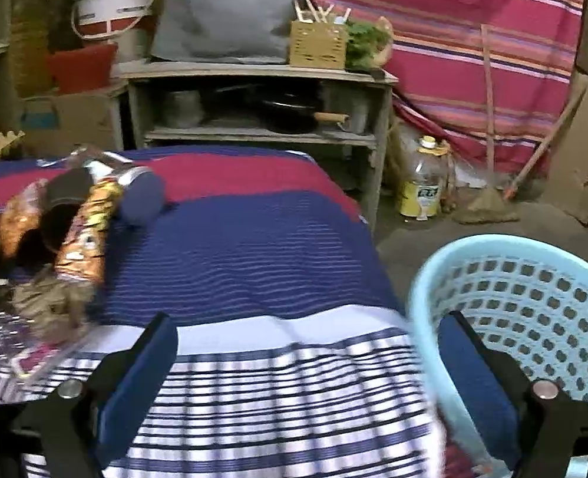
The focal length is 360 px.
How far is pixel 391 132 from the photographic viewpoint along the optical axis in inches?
48.62

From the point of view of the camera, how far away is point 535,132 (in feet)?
4.372

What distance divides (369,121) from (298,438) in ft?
3.150

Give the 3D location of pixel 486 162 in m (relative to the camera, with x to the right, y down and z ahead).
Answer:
(0.819, -0.315, 1.363)

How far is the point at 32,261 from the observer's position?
0.278m

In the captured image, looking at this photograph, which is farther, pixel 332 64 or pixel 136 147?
pixel 136 147

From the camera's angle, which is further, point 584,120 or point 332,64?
point 584,120

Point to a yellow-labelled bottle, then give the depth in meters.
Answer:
[423, 180], 1.214 meters

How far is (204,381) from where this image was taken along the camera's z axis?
0.657 feet

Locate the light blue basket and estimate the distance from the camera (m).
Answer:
(558,322), 0.308 m

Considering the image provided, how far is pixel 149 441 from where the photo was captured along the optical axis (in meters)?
0.162

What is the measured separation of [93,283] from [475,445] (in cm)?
27.2

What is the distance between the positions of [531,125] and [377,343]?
5.222 ft

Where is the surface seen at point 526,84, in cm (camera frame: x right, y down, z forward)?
(99.9, -64.8, 122.3)

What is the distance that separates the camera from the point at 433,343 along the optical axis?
203 mm

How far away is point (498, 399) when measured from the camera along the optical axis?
0.070m

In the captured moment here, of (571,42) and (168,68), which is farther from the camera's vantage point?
(571,42)

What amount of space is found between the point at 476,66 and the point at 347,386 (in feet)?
4.817

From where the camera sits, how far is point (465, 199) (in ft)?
4.575
